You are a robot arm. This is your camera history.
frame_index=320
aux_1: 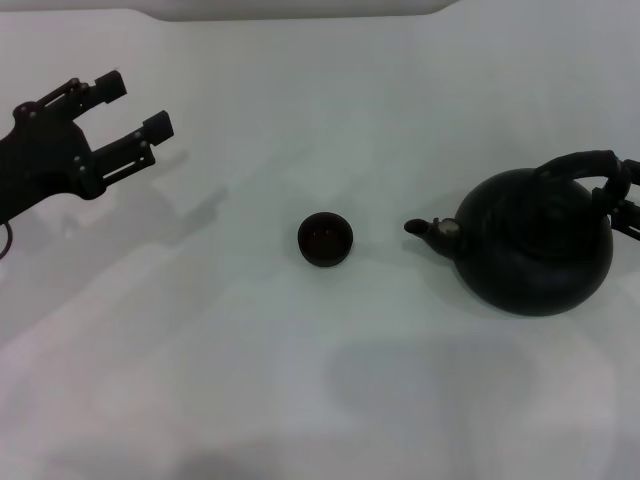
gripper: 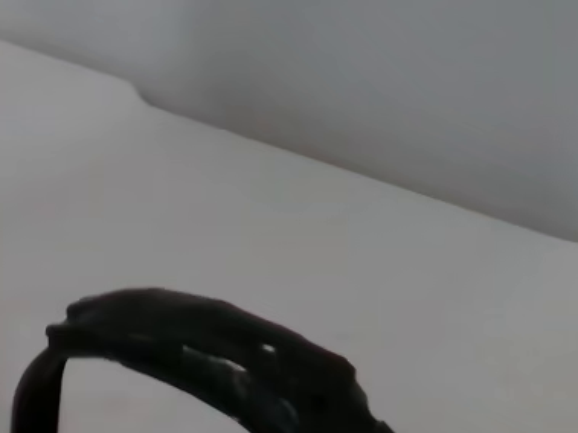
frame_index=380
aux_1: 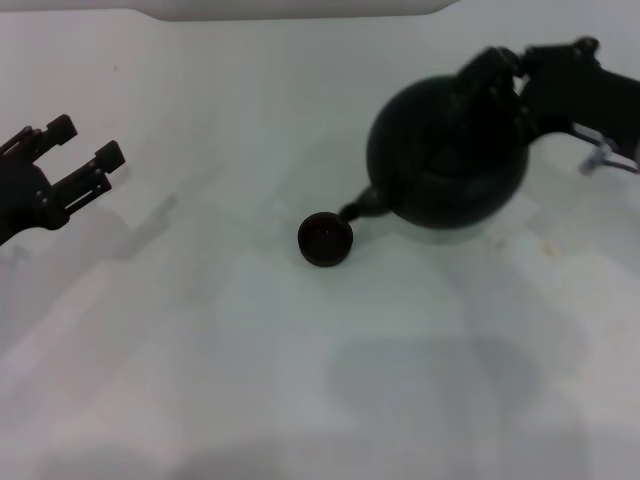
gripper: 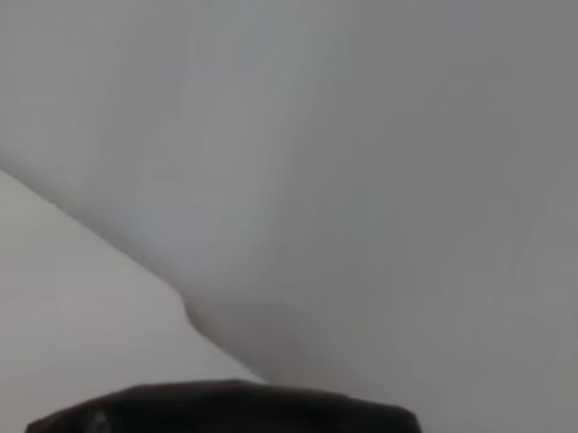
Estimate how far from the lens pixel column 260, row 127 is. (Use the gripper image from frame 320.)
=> I'd estimate 654 millimeters.
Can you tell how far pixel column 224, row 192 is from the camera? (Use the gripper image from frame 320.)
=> It's roughly 558 millimeters from the lens.
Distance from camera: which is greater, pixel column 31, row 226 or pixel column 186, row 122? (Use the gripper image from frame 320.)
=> pixel column 186, row 122
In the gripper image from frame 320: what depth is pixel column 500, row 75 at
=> Roughly 528 millimeters.
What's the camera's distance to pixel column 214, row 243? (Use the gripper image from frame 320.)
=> 506 millimeters or so.
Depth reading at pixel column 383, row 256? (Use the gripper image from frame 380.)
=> The camera is 534 millimeters from pixel column 383, row 256.
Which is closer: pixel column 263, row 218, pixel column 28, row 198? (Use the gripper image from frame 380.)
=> Pixel column 263, row 218 is closer.
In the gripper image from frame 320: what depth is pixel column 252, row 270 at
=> That's 481 millimeters.
